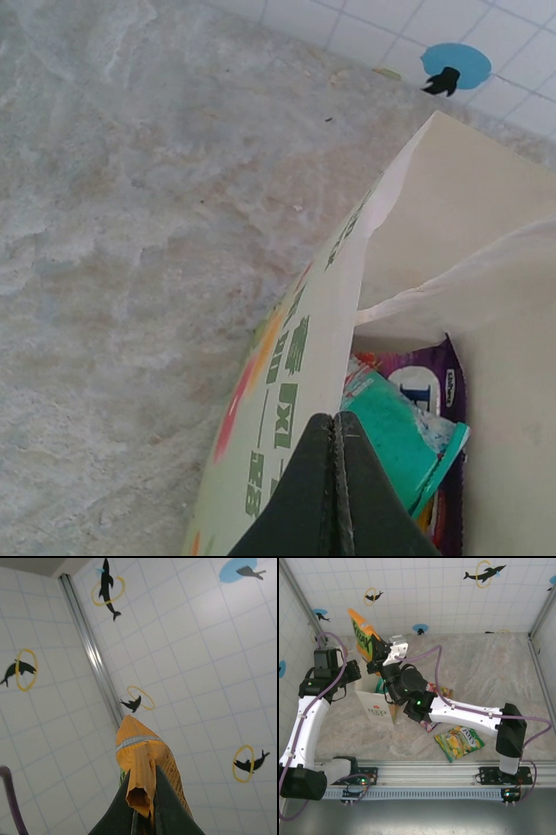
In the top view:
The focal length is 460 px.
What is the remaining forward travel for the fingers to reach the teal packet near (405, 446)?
10.8 centimetres
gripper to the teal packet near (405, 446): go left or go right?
right
